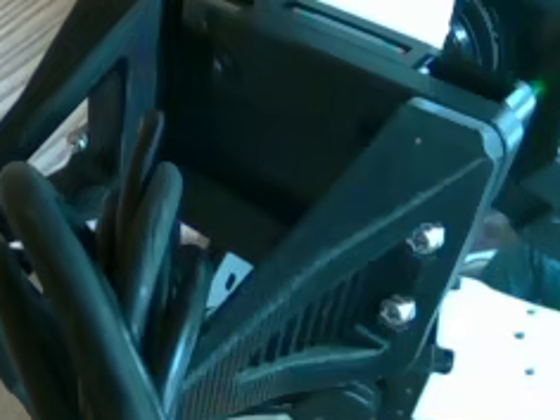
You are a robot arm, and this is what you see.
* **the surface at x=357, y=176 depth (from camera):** 15.1cm.
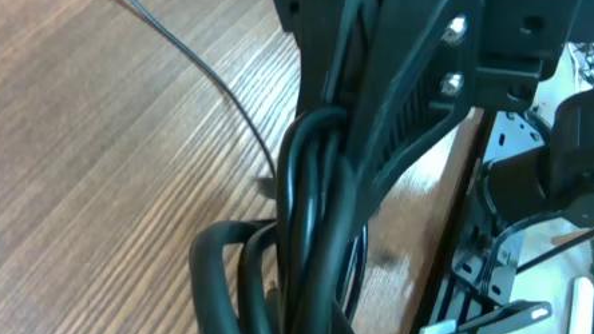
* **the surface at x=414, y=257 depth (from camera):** 37.5cm.
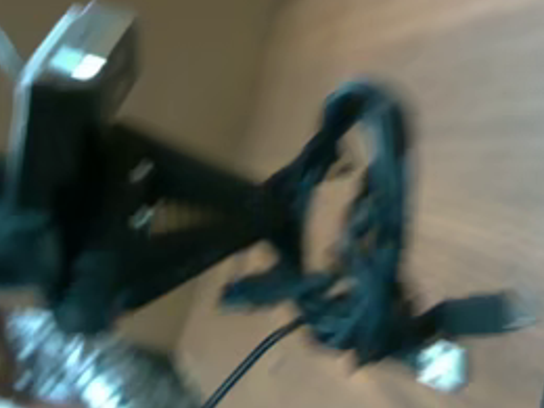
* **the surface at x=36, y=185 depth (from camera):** 23.1cm.
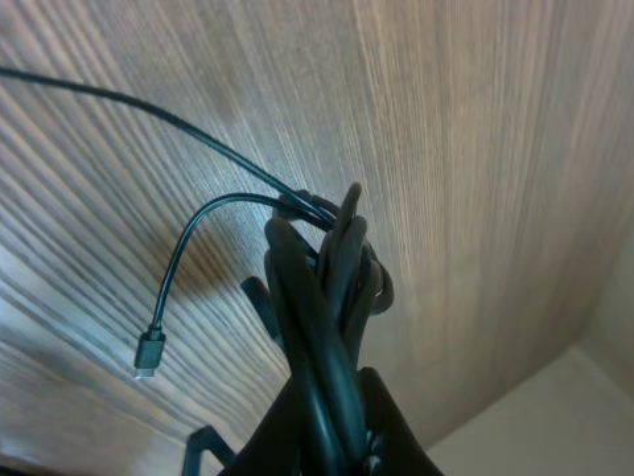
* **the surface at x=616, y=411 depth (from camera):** 80.5cm.
